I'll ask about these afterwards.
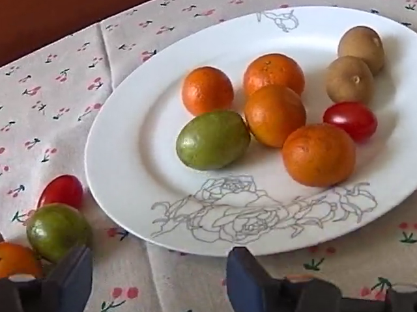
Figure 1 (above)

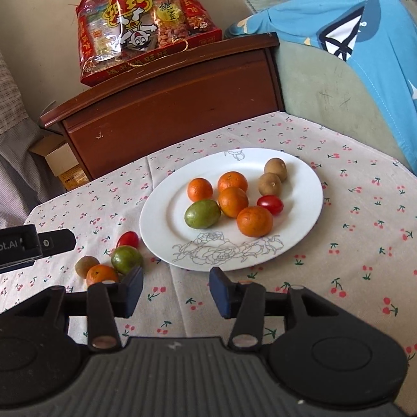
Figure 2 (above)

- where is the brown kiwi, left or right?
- right
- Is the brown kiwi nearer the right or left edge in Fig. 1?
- right
